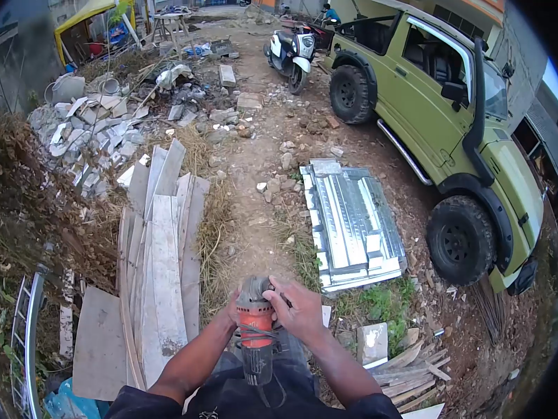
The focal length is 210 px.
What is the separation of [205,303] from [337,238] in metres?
1.007

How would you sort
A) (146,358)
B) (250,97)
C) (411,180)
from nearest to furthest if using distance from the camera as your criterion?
(146,358)
(411,180)
(250,97)

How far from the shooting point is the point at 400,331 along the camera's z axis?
3.654ft

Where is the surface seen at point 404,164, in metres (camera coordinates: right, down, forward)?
(1.448, -0.517, 2.122)

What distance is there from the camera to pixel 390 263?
139.5cm

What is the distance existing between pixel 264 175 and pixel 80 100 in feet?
8.252

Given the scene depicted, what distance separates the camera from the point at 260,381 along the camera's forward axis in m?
0.328

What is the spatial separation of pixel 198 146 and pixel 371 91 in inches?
72.08

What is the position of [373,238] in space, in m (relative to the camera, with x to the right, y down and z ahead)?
(0.704, 0.211, 1.466)

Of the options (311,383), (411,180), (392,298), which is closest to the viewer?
(311,383)

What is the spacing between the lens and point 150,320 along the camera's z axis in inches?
38.13

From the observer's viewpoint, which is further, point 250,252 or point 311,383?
point 250,252

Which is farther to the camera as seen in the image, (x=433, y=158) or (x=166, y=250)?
(x=433, y=158)

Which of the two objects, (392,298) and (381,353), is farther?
(392,298)

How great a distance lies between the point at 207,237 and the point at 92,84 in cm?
342.8

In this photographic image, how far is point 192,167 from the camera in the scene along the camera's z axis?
177.5 centimetres

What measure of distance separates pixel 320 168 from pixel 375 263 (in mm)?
857

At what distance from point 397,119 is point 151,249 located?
2.291 m

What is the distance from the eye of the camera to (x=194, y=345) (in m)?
0.378

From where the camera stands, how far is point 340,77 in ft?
7.056

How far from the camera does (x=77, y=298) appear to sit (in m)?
0.826

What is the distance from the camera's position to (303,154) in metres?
1.931

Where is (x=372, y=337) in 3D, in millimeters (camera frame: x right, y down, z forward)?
(611, 795, 1080)
